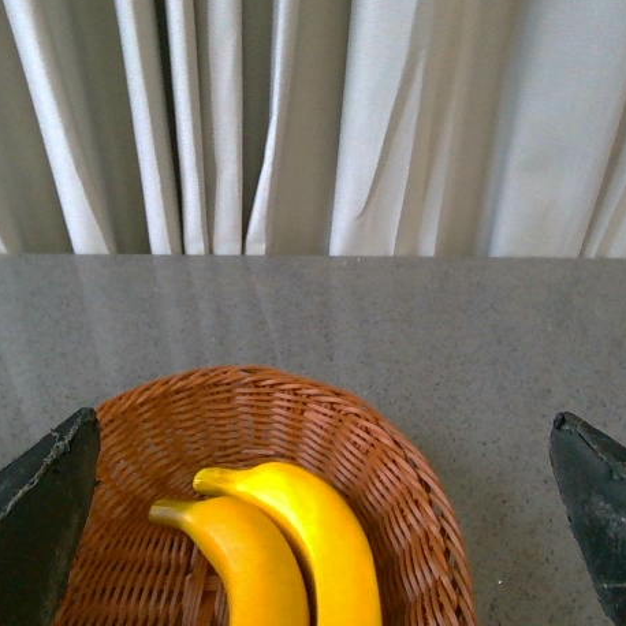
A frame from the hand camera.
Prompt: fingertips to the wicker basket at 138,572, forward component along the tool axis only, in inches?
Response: 4.4in

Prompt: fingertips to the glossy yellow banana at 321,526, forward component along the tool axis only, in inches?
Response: 4.4in

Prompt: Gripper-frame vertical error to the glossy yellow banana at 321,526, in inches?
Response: 6.8in down

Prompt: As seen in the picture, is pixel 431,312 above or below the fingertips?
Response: above

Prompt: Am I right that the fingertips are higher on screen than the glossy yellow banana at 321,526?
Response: yes

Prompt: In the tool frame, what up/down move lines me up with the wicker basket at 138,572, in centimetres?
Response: 21.5cm down

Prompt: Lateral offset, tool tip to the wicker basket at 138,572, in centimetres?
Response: 8.8cm to the left

